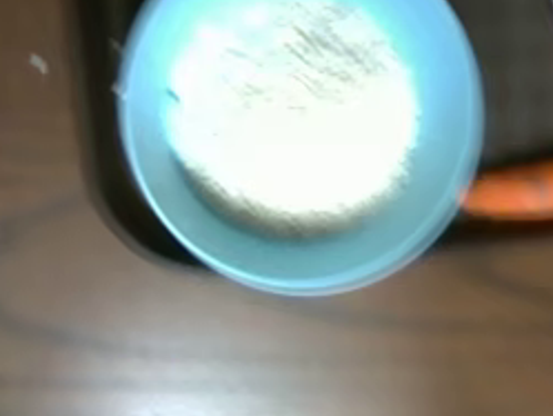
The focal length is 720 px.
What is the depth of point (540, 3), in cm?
29.8
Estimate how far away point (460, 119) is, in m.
0.257
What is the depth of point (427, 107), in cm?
27.4
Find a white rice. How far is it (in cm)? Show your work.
Position in the image: (294, 112)
Edges: (169, 116), (418, 116)
Size in the image = 418 - 169 = 249 px
Physical size: about 9.5 cm
Distance from the camera = focal length * physical size / size in the image = 720 * 9.5 / 249 = 27.5 cm
